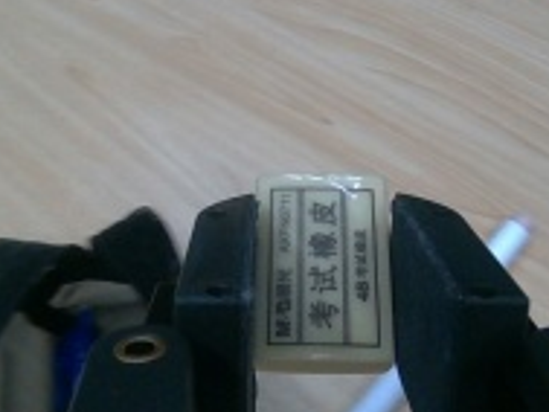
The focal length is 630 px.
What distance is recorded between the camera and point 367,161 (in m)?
0.318

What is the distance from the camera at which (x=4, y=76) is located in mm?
355

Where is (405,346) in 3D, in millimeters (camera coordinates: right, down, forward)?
(19, 20, 91)

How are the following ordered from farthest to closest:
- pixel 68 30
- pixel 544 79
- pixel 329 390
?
pixel 68 30, pixel 544 79, pixel 329 390

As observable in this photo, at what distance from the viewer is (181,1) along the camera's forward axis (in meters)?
0.394

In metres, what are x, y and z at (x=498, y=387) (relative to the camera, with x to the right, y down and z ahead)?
(0.027, 0.022, 0.075)

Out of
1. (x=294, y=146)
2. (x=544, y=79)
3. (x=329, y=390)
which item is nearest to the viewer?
(x=329, y=390)

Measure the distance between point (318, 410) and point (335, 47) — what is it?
0.212 m

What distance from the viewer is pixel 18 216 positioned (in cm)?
29.8

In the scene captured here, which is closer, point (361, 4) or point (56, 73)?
point (56, 73)

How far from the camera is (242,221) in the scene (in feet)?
0.316

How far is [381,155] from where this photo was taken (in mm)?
321

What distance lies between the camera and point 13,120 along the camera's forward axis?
335 mm

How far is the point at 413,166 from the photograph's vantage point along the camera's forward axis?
317mm

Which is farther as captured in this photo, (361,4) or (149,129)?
(361,4)

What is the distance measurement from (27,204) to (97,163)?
1.54 inches

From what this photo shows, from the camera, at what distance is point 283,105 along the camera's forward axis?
34.1 cm

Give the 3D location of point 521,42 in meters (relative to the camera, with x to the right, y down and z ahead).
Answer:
(0.143, -0.095, 0.371)

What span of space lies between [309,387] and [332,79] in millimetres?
176

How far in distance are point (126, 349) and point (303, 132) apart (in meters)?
0.266

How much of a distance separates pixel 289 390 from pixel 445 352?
183 mm

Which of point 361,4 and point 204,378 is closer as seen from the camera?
point 204,378

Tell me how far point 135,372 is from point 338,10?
354 millimetres
